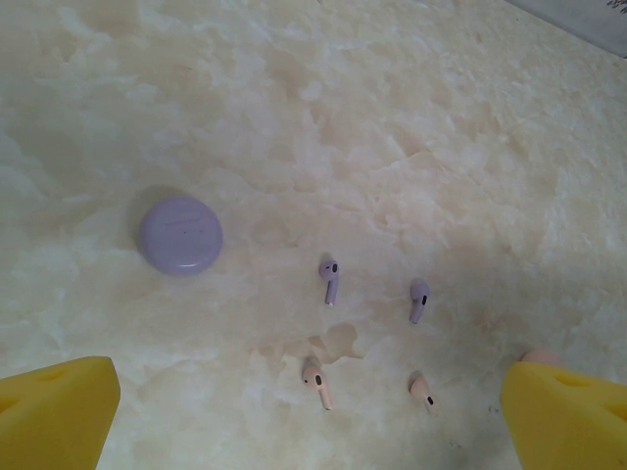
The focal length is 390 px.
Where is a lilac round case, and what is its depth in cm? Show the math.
Position in the image: (179, 230)
Endpoints: (139, 236), (221, 236)
Size in the image = 221 - 139 = 82 px
Actual size ≈ 4.7 cm
Depth = focal length * actual size / size in the image = 390 * 4.7 / 82 = 22.4 cm
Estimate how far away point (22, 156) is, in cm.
21.9
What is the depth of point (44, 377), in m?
0.078
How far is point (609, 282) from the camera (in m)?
0.450
